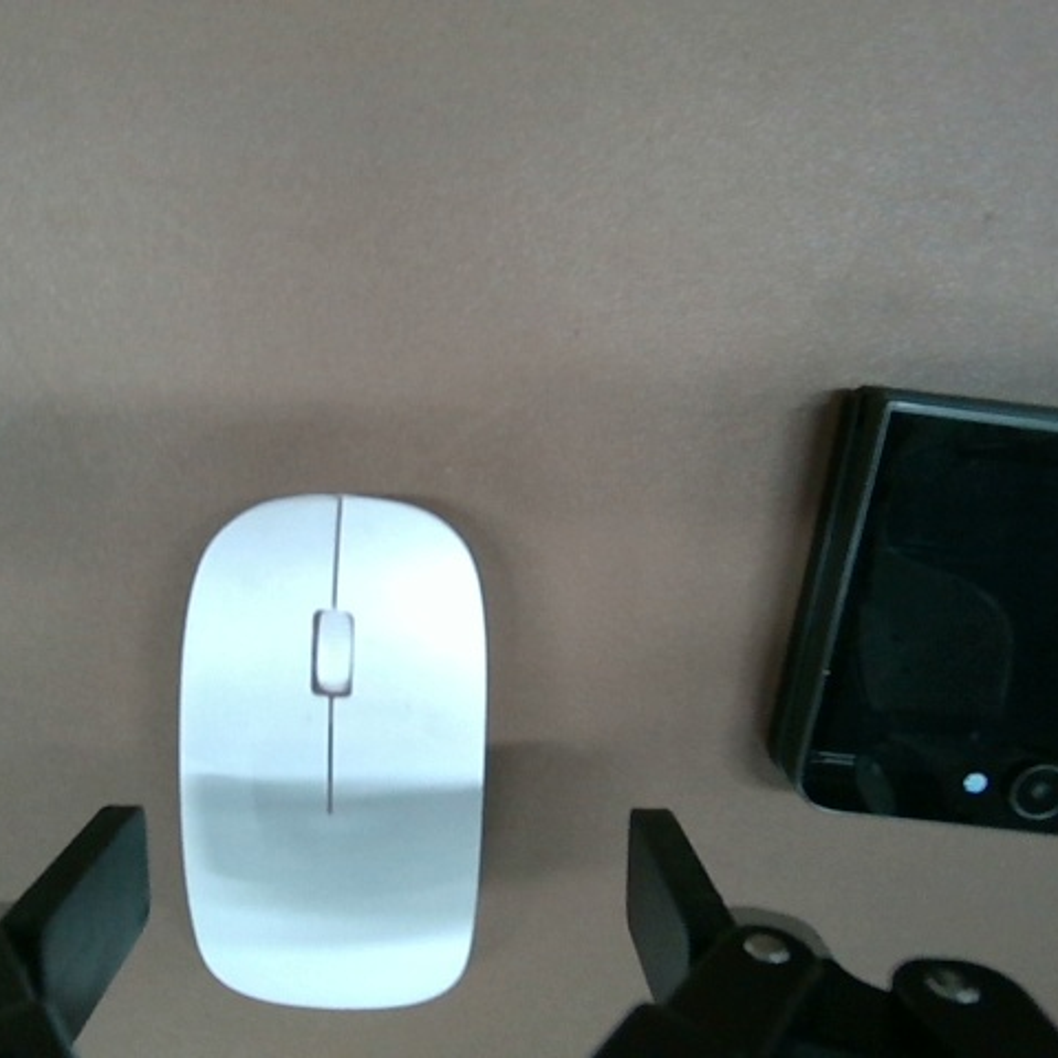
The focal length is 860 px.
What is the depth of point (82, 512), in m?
0.17
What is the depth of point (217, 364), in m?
0.16
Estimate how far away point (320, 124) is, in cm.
15.1
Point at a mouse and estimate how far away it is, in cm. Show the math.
Location: (333, 666)
Edges: (179, 751), (486, 751)
Apparent span = 486 − 179 = 307 px
Actual span ≈ 5.5 cm
Depth = focal length × actual span / apparent span = 860 × 5.5 / 307 = 15.4 cm
